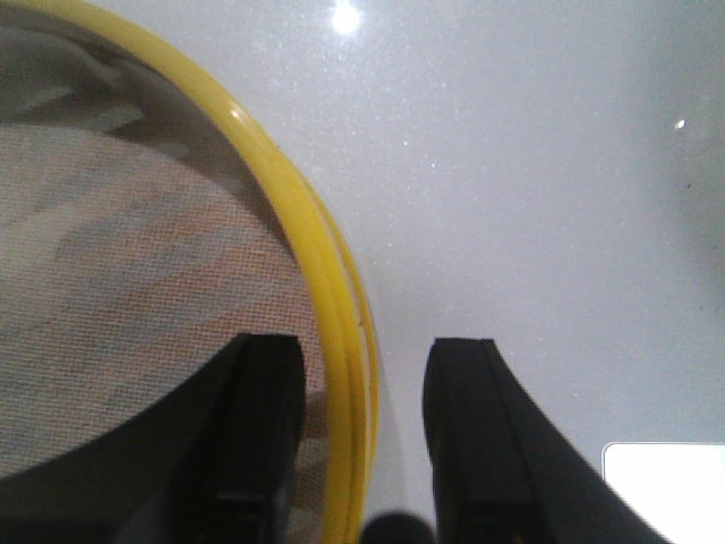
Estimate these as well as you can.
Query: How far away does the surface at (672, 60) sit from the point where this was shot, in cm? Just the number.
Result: 18.0
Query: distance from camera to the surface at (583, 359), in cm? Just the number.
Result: 17.3
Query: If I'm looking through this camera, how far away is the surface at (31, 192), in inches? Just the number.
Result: 6.4
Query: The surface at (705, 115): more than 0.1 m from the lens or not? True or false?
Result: true
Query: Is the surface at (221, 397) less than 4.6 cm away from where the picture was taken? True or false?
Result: false
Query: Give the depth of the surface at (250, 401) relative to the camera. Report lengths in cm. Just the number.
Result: 9.1
